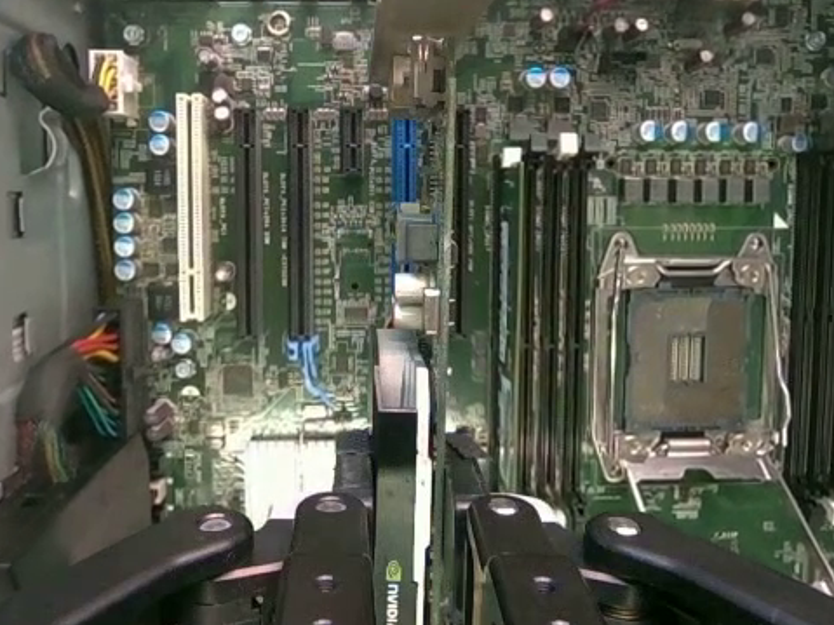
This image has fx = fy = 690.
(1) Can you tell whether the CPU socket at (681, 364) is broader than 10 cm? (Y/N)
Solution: N.
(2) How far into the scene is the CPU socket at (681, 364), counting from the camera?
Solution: 27.8 cm.
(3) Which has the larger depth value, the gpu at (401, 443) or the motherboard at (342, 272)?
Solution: The motherboard.
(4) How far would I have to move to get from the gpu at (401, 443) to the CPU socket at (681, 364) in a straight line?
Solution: 19.2 cm.
